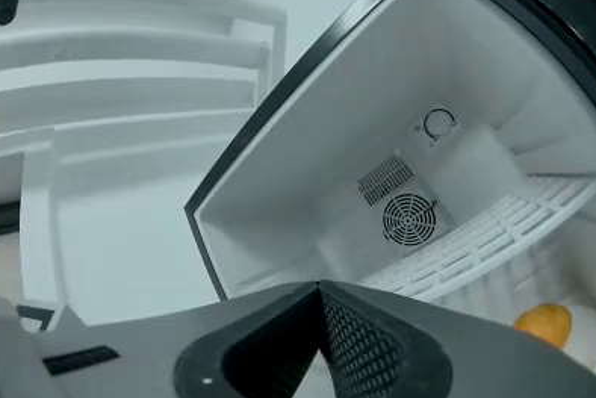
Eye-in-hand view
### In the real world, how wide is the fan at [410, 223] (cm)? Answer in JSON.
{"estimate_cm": 8.5}

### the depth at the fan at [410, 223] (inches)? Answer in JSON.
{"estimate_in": 13.3}

